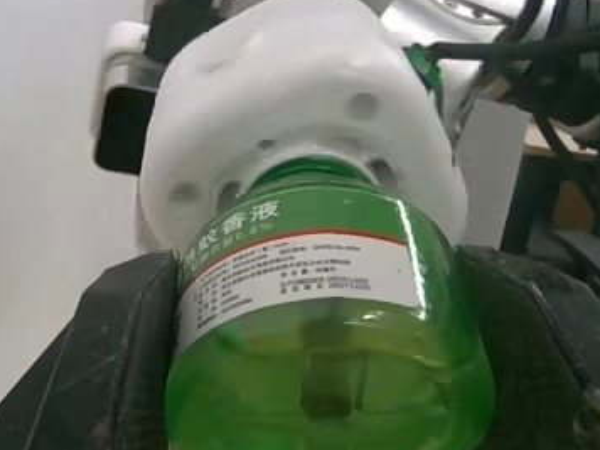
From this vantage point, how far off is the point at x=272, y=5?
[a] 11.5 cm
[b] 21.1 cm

[a]

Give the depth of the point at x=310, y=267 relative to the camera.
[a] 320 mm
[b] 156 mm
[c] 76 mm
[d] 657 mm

[c]

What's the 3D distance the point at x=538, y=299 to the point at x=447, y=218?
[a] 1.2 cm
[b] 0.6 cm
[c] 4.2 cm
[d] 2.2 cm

[c]

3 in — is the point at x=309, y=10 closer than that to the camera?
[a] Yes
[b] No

[b]

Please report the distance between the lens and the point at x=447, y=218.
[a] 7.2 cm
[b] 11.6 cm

[b]

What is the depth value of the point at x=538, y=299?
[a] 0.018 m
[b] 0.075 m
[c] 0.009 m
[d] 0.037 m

[b]

